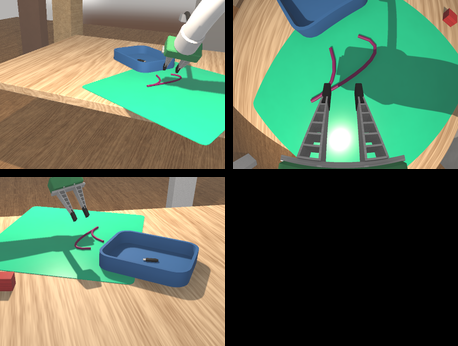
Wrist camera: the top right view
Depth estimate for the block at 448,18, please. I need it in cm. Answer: 15.0
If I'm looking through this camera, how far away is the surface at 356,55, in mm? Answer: 203
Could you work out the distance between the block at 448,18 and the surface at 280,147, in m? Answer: 1.626
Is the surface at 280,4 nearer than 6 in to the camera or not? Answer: nope
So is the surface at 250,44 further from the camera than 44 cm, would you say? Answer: nope
